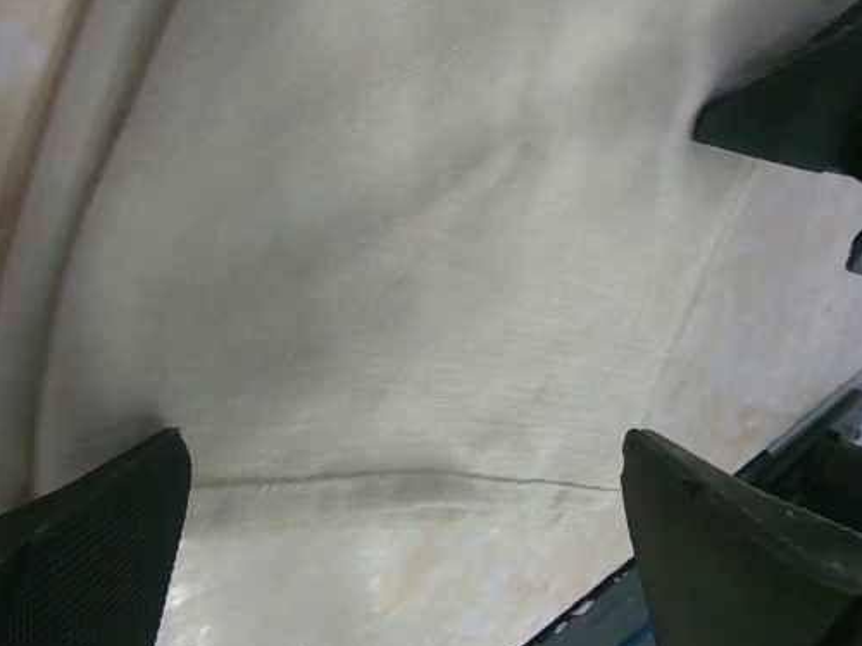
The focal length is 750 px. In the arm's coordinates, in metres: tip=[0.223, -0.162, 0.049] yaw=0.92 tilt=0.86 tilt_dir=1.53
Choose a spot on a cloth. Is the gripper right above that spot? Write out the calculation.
Cloth: at (380, 211)
Going straight down, the gripper lands at: (292, 387)
Offset right in the picture ≈ 0.025 m
Offset up in the picture ≈ 0.038 m
Picture right, in the arm's axes = (cos(yaw), sin(yaw)) = (cos(0.92), sin(0.92)) = (0.606, 0.796)
Picture up, in the arm's axes = (-sin(yaw), cos(yaw)) = (-0.796, 0.606)
Move = offset right × picture right + offset up × picture up = 0.025 × (0.606, 0.796) + 0.038 × (-0.796, 0.606) = (-0.015, 0.043) m
Target = tip + move = (0.223, -0.162) + (-0.015, 0.043) = (0.208, -0.119) m
Distance to move = √((-0.015)² + 0.043²) = 0.046 m
Lined up (within 0.02 m)? 0.046 ≥ 0.02, so no
